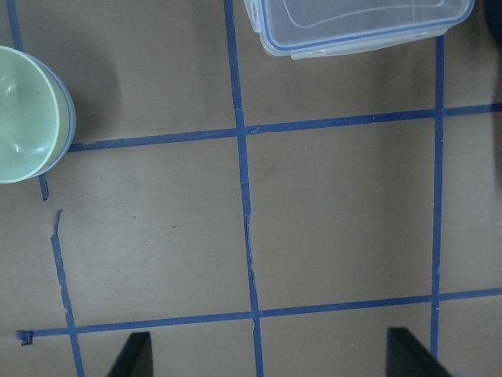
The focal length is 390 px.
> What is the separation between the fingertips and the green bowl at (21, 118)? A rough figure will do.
42 cm
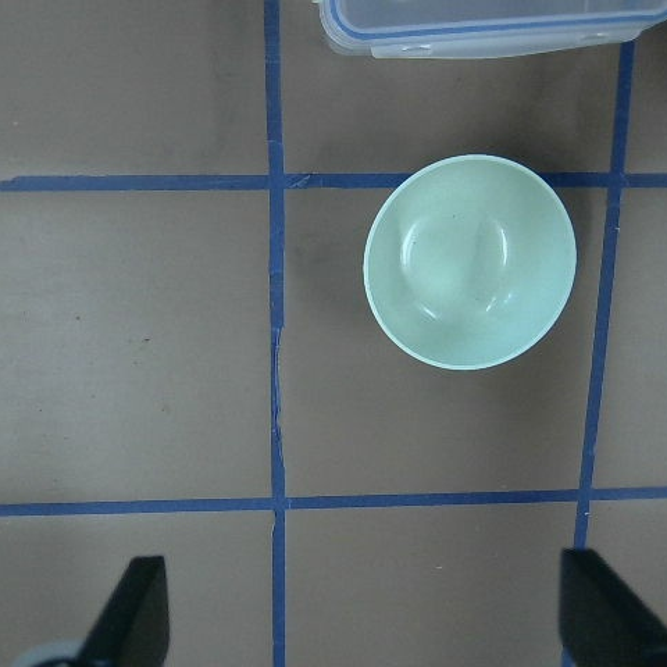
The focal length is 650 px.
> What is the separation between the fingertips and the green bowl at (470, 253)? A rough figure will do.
33 cm
